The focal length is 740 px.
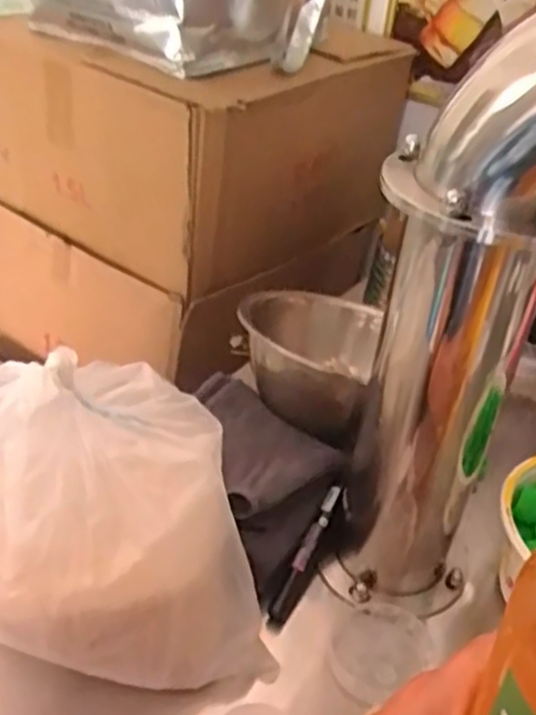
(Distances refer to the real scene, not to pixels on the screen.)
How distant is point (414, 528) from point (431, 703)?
22.8 centimetres

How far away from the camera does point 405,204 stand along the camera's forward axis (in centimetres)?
45.7

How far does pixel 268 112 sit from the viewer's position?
2.919 feet

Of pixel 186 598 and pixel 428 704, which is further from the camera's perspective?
pixel 186 598

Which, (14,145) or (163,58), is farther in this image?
(14,145)

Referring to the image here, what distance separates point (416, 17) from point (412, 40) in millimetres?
35

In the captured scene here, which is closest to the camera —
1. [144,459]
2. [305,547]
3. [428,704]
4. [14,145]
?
[428,704]

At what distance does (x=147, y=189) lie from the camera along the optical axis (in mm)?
1037

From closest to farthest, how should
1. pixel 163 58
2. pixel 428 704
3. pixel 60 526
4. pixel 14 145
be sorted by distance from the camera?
pixel 428 704 < pixel 60 526 < pixel 163 58 < pixel 14 145

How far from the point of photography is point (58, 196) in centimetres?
109.2

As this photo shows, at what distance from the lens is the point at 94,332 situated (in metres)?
1.062

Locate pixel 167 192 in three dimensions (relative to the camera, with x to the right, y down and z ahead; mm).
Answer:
(-139, -231, 1038)

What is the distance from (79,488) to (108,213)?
0.695 m

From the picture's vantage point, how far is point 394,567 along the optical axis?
635 mm

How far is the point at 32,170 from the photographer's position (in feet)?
3.556

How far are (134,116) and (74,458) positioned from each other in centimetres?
56.4

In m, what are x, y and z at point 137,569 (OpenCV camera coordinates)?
(-0.082, 0.134, 0.471)

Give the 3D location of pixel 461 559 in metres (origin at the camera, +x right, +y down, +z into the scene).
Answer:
(0.177, 0.183, 0.665)

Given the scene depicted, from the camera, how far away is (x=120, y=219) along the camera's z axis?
109.3 centimetres

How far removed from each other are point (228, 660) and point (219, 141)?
0.559m

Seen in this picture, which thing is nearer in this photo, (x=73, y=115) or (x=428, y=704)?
(x=428, y=704)

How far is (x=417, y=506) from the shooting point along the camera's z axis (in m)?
0.611

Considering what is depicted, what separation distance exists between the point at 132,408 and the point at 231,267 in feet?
1.664
